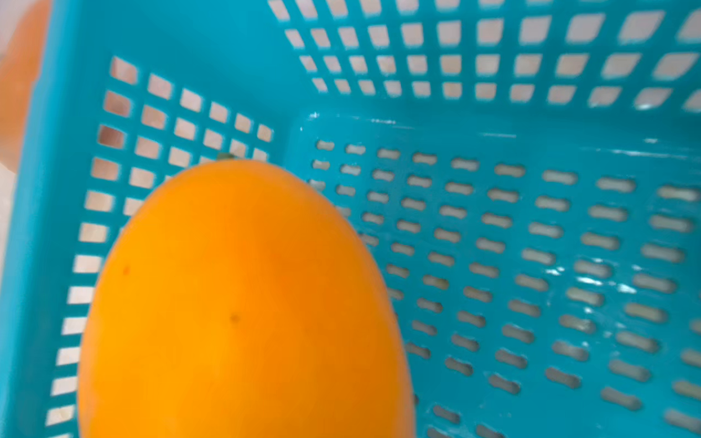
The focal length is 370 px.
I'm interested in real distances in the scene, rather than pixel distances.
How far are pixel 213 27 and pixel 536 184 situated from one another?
121mm

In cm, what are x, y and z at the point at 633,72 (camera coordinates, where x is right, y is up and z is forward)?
(7.1, 3.5, 11.9)

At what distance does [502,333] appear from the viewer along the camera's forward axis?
0.143 metres

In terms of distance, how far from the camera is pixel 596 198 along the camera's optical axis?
0.455 ft

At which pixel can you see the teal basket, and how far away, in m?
(176, 8), 0.112 m

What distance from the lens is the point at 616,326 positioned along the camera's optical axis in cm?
13.4

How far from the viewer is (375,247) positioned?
0.521 feet

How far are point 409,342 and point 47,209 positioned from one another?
0.135 metres

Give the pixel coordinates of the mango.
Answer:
[245, 353]

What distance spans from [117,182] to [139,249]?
6.6 cm

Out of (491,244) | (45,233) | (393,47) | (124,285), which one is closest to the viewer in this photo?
(124,285)

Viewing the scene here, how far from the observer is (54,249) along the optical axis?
9.8 centimetres

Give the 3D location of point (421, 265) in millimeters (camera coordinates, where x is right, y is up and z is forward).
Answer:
(26, -17, 153)

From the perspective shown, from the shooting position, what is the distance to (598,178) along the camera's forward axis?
13.9cm

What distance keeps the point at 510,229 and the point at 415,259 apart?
33mm

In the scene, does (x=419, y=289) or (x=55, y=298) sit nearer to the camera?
(x=55, y=298)

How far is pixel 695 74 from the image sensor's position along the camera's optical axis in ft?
0.379

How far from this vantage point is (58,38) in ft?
0.302

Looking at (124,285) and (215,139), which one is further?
(215,139)
